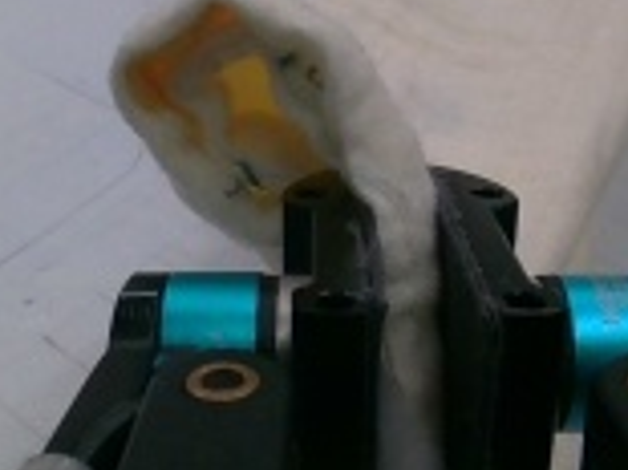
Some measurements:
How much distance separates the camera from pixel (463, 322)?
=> The range from the camera to pixel (463, 322) is 3.5 inches.
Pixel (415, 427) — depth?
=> The range from the camera to pixel (415, 427) is 3.7 inches.
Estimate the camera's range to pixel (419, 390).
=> Measured from the camera, pixel (419, 390) is 3.7 inches away.
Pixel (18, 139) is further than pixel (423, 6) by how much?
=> Behind pixel (423, 6), at a greater camera distance, sits pixel (18, 139), by 3.4 inches.
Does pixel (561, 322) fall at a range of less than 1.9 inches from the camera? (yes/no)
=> No
